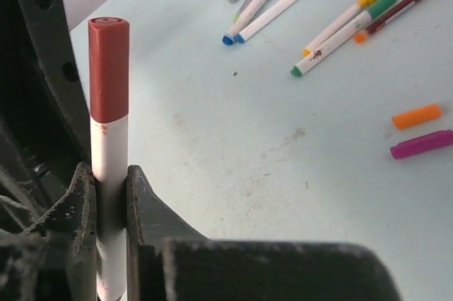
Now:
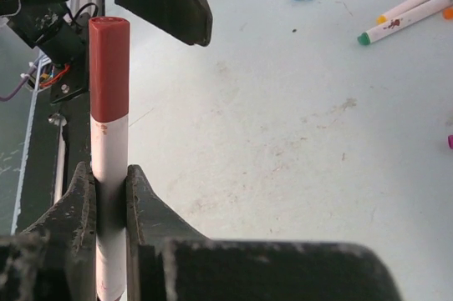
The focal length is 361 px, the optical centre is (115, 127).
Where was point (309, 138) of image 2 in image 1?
[272, 173]
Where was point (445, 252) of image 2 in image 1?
[419, 260]
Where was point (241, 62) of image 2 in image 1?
[195, 111]
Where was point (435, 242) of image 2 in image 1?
[408, 252]
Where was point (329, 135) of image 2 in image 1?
[289, 166]
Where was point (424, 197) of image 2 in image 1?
[386, 210]
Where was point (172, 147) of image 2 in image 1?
hidden
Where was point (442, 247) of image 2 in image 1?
[415, 256]
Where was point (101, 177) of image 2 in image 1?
on the gripper
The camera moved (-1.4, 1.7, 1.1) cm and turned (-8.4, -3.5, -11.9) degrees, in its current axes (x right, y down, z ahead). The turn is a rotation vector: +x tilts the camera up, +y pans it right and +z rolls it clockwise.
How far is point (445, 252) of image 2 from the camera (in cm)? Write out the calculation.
In image 1: (419, 260)
Lens distortion: too large to triangulate
Depth by eye ≈ 24.3 cm
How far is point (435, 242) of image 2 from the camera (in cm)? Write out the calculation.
In image 1: (408, 252)
Lens distortion: too large to triangulate
Depth by eye ≈ 24.8 cm
